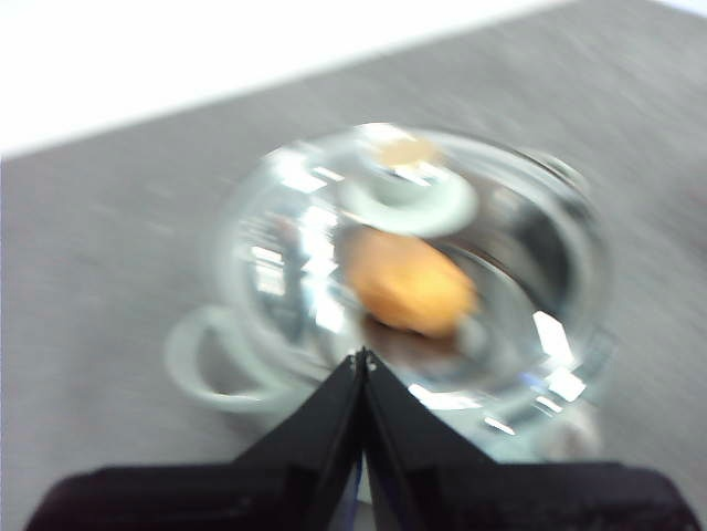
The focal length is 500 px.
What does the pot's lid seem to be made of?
Clear glass or plastic
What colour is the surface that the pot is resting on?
The surface is grey.
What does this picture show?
A blurry view past a dark gripper shows a pale pot with a see-through lid and an orange-brown lump visible through it, all on a grey surface.
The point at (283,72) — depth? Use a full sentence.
Seen from the camera, the point at (283,72) lies at a depth of 80.2 cm.
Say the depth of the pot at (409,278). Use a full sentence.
Seen from the camera, the pot at (409,278) lies at a depth of 34.3 cm.
